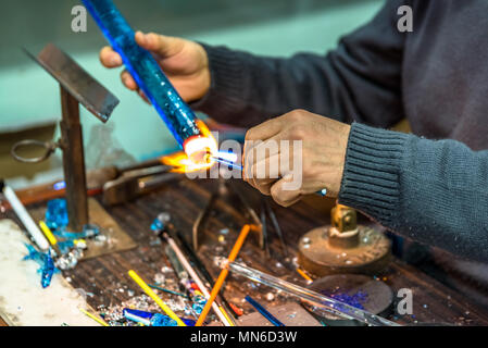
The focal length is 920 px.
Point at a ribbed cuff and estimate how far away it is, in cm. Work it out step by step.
Location: (373, 171)
Opposite edges: (372, 218), (375, 128)
Apparent size = √((375 − 372)² + (218 − 128)²) = 90 px
True size ≈ 8.8 cm
Depth = focal length × true size / apparent size = 920 × 8.8 / 90 = 90.0 cm
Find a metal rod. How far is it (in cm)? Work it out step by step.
Location: (73, 162)
Opposite edges: (63, 87), (79, 231)
Apparent size = √((79 − 63)² + (231 − 87)²) = 145 px
True size ≈ 17.0 cm
Depth = focal length × true size / apparent size = 920 × 17.0 / 145 = 107.9 cm
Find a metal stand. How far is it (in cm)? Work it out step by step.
Location: (73, 144)
Opposite edges: (51, 44), (95, 255)
Apparent size = √((95 − 51)² + (255 − 44)²) = 216 px
True size ≈ 25.1 cm
Depth = focal length × true size / apparent size = 920 × 25.1 / 216 = 106.9 cm
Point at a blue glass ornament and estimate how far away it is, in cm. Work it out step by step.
Location: (57, 214)
Opposite edges: (55, 228), (58, 199)
Apparent size = √((58 − 55)² + (228 − 199)²) = 29 px
True size ≈ 3.6 cm
Depth = focal length × true size / apparent size = 920 × 3.6 / 29 = 114.2 cm
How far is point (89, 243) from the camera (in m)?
1.07
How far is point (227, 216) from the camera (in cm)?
113.2
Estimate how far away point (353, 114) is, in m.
1.30
